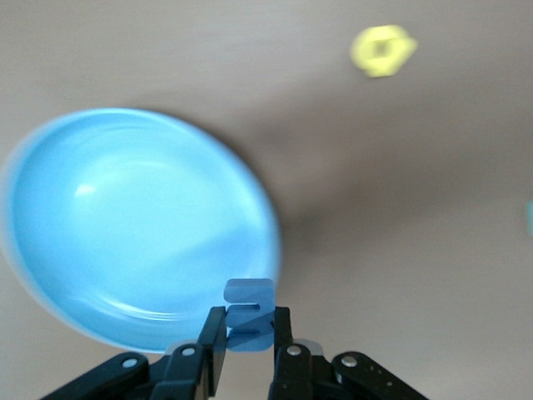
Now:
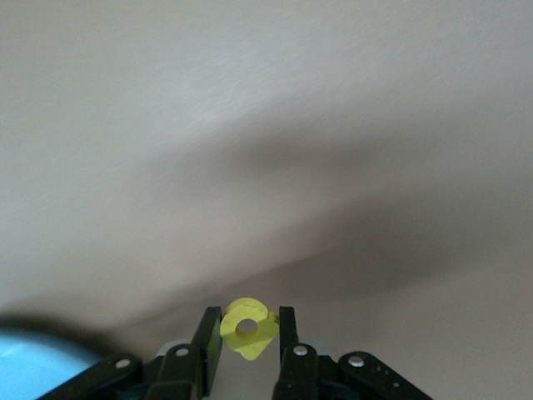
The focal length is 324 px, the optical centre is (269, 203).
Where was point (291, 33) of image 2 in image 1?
out of view
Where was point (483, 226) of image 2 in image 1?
out of view
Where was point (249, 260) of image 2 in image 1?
[335, 36]
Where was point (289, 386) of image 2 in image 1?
on the gripper
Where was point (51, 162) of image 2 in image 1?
out of view
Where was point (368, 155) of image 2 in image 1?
out of view
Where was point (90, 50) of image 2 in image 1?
out of view
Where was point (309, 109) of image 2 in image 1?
out of view
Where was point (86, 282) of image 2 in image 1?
[192, 69]
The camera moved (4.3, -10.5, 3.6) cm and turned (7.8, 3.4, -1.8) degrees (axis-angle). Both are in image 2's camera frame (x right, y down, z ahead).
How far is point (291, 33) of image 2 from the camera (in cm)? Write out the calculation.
Same point in image 1: out of view, so can't triangulate
Estimated depth ≈ 15.0 cm
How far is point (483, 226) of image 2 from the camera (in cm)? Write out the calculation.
Same point in image 1: out of view, so can't triangulate
Estimated depth ≈ 16.9 cm
